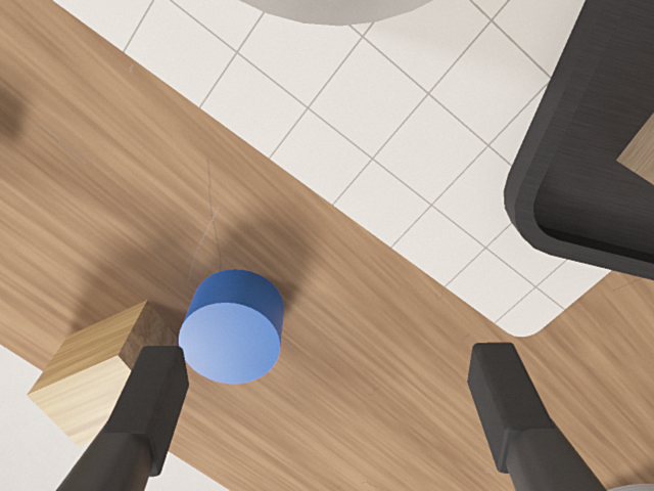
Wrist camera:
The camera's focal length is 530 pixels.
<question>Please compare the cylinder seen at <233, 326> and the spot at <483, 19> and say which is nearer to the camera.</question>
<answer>Should be the spot at <483, 19>.</answer>
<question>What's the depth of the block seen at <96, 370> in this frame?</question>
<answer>Approximately 20.6 centimetres.</answer>
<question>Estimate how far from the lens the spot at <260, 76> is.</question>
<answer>The camera is 19.1 centimetres from the spot at <260, 76>.</answer>
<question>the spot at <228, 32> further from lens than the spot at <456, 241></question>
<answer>no</answer>
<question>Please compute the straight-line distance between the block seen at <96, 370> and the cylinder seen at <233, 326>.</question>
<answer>Somewhere around 5.5 centimetres.</answer>
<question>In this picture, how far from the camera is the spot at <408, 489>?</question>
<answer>Looks like 29.5 centimetres.</answer>
